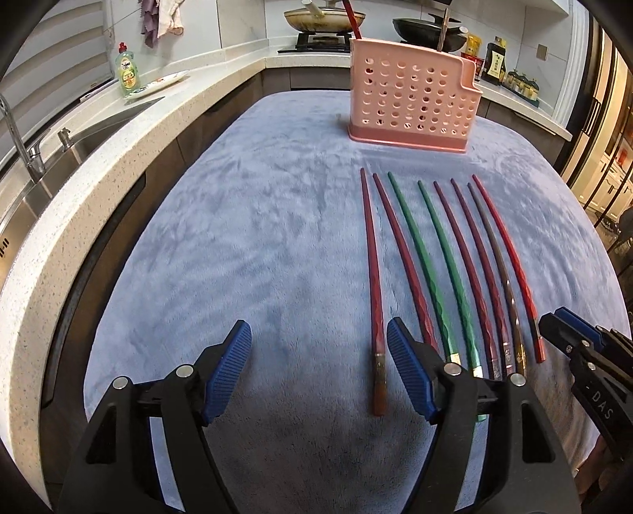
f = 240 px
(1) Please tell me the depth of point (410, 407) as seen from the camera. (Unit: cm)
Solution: 12.1 cm
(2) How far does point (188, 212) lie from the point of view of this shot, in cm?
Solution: 22.5 cm
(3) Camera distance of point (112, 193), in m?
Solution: 0.184 m
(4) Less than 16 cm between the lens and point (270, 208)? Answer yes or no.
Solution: no
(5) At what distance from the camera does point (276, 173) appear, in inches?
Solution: 10.1 in
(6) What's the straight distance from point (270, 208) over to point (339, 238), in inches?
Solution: 2.9 in
